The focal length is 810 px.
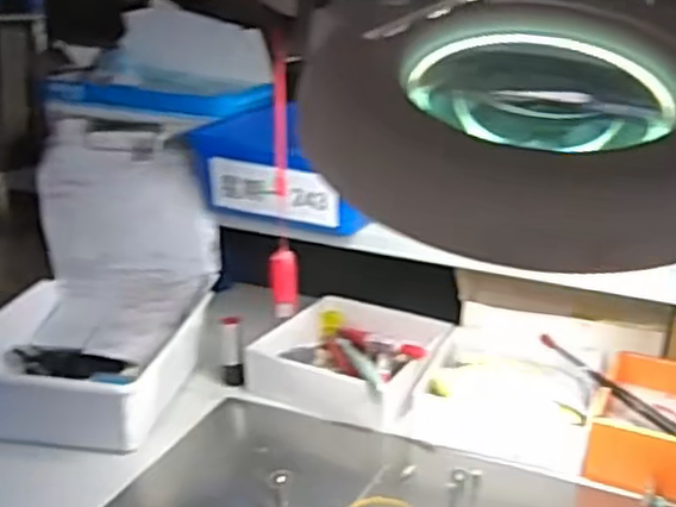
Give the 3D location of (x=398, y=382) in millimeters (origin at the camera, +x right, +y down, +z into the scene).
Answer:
(48, 100, 619)

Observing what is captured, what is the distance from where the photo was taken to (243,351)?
68.1 centimetres

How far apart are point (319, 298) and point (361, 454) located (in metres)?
0.181

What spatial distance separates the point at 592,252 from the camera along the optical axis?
310mm

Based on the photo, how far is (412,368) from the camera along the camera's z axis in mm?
633

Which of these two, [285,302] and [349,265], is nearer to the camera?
[285,302]

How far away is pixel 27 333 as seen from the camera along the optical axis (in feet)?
2.258

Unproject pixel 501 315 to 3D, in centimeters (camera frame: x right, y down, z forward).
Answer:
(14.4, 5.5, 69.6)

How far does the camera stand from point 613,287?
2.098 feet

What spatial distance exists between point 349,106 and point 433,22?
0.301ft

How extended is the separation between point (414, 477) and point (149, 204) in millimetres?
326

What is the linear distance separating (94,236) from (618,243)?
517 millimetres

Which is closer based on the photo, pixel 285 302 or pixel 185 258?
pixel 285 302

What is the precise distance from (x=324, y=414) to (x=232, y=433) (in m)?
0.116

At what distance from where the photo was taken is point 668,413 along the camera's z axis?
0.587 meters

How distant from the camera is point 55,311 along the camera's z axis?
0.716 m

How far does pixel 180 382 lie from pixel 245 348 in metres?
0.061

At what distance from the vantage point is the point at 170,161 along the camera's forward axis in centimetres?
70.0

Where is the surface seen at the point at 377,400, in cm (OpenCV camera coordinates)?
(3.1, 11.1, 60.3)

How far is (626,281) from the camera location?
633 mm

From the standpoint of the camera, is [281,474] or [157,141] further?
[157,141]
